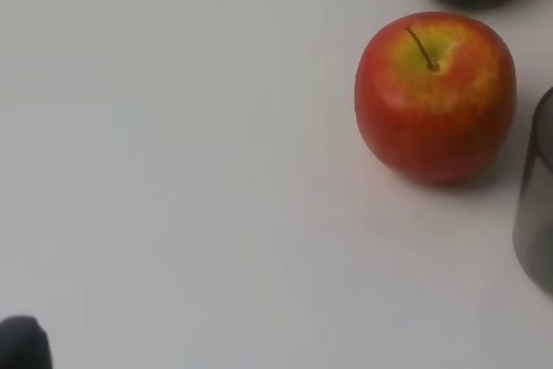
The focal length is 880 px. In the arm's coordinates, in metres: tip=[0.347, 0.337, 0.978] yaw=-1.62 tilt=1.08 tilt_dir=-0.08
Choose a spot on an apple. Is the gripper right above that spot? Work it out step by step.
Apple: pixel (435, 97)
Spot straight below the gripper: below the picture
Offset right in the picture: about 0.064 m
Offset up in the picture: about 0.205 m
Picture right, in the arm's axes = (cos(yaw), sin(yaw)) = (cos(-1.62), sin(-1.62)) = (-0.049, -0.999)
Picture up, in the arm's axes = (-sin(yaw), cos(yaw)) = (0.999, -0.049)
Move = offset right * picture right + offset up * picture up = 0.064 * (-0.049, -0.999) + 0.205 * (0.999, -0.049) = (0.202, -0.074) m
New position = tip + move = (0.347, 0.337) + (0.202, -0.074) = (0.549, 0.263) m
Distance to move = sqrt(0.202^2 + (-0.074)^2) = 0.215 m
Lined up (within 0.02 m)? 0.215 >= 0.02, so no
